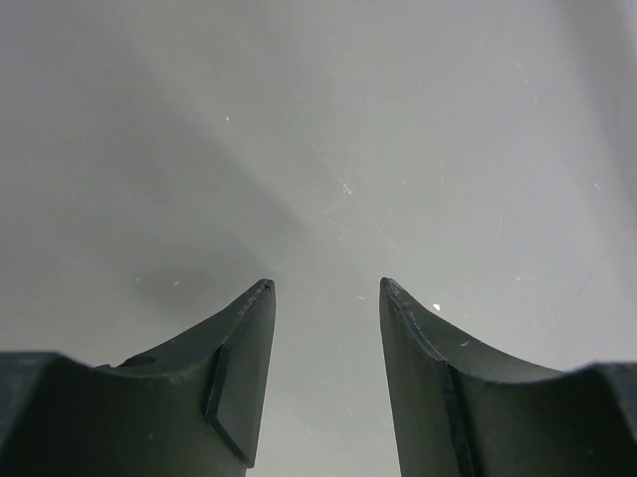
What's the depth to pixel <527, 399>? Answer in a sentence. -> The image puts pixel <527, 399> at a depth of 1.8 inches.
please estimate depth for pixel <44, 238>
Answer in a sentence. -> Relative to the camera, pixel <44, 238> sits at a depth of 5.7 inches.
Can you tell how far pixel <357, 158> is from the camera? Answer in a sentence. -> Pixel <357, 158> appears at a camera distance of 8.0 inches.
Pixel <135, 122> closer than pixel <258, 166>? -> yes
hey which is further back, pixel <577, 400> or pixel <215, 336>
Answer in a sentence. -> Of pixel <577, 400> and pixel <215, 336>, the one with the larger depth is pixel <215, 336>.
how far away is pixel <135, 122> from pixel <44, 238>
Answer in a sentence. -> A string stretched from pixel <44, 238> to pixel <135, 122> would measure 2.2 inches.
